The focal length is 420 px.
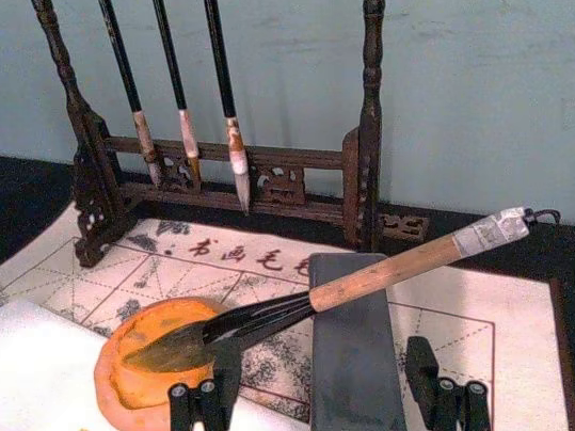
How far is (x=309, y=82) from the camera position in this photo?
16.07 inches

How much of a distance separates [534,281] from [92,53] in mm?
510

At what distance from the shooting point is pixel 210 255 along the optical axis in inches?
15.50

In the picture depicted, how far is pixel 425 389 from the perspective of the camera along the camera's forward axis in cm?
14.0

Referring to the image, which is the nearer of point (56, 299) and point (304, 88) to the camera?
point (56, 299)

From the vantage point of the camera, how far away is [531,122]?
1.144 ft

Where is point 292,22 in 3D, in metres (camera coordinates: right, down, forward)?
(0.005, -0.175, 0.382)

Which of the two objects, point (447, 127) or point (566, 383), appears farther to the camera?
point (447, 127)

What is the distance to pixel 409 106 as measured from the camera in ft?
1.26

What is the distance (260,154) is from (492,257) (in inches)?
8.44

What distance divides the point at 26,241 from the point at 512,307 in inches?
18.36

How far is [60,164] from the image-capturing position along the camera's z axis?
0.61m

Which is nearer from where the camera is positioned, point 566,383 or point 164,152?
point 566,383

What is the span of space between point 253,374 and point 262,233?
0.513 ft

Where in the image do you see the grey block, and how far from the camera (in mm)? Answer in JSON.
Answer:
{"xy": [352, 347], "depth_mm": 217}

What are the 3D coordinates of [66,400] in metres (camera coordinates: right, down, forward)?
(-0.144, 0.121, 0.278)

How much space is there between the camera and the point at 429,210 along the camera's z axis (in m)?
0.42

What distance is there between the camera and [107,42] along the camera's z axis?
473mm
